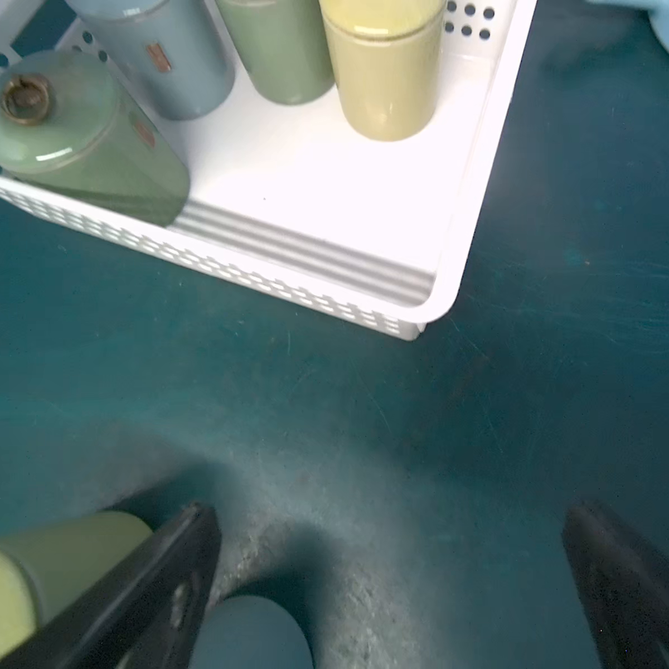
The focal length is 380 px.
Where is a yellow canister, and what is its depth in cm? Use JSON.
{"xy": [382, 35], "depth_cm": 22.3}
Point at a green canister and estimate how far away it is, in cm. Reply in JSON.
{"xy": [66, 131], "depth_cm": 20.5}
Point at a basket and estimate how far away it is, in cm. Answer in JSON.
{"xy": [334, 219], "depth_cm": 28.7}
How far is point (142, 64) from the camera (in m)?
0.263
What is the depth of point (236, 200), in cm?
29.4
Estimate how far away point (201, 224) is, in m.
0.288
